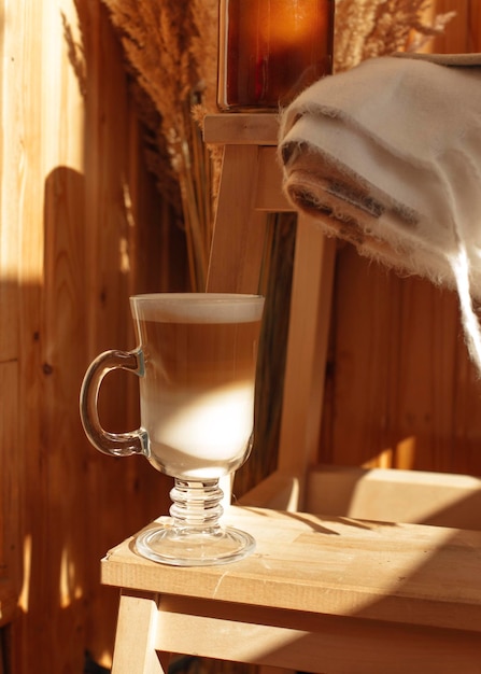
From this photo, how wide is the glass mug (cm)? -> 9.5 centimeters.
What's the spatial distance between the glass base at column 193, row 545 and the glass mug at column 187, row 413 (cm)? -> 7.7 centimeters.
The length of the glass base is what (cm)? -> 6.8 centimeters.
Give an estimate of the overall length of the milk foam layer. (Unit: cm) -> 7.1 centimeters.
How long is the glass rim in reality (cm)? -> 7.5 centimeters.
